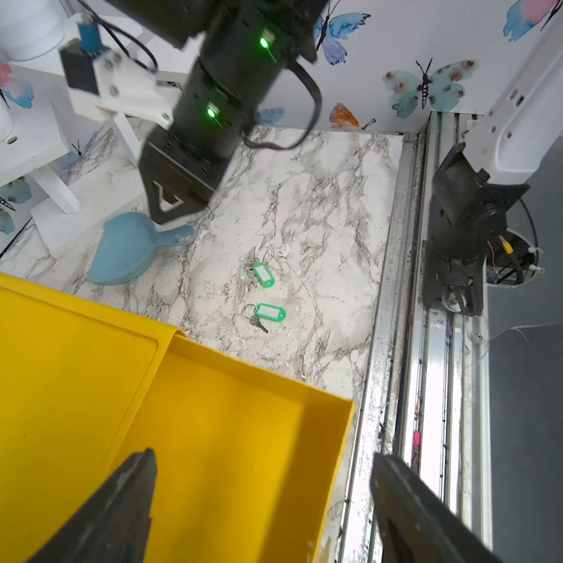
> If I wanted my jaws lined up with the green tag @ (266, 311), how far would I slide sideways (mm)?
right by 10 mm
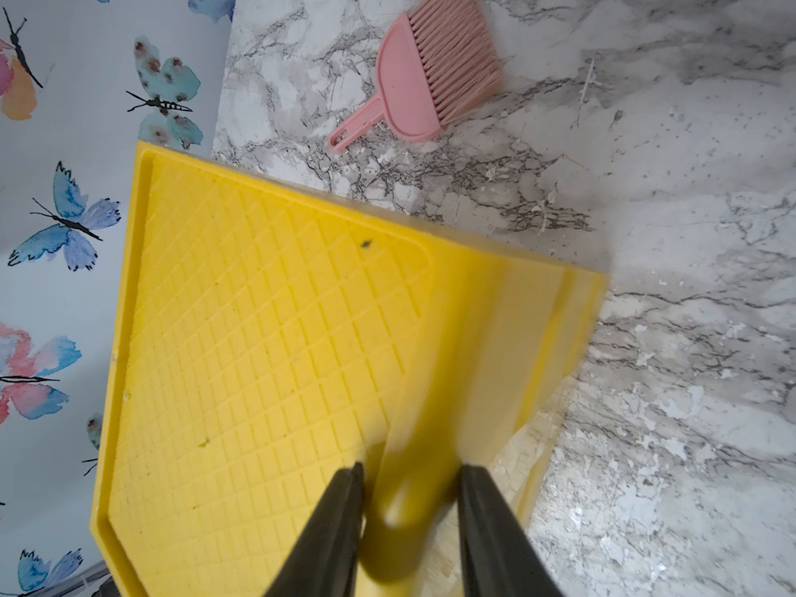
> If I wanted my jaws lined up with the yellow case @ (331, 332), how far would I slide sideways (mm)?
left by 20 mm
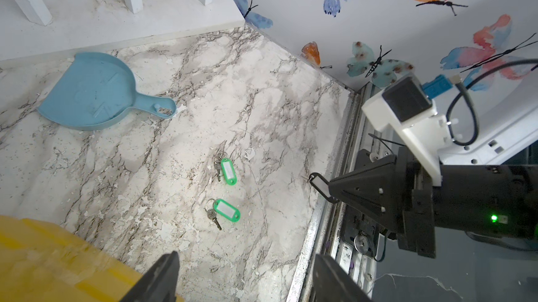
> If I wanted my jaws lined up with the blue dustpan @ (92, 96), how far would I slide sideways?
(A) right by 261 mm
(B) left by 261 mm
B
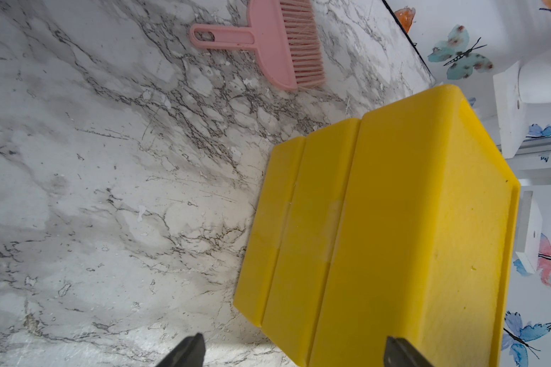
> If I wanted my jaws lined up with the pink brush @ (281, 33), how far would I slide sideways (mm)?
left by 16 mm
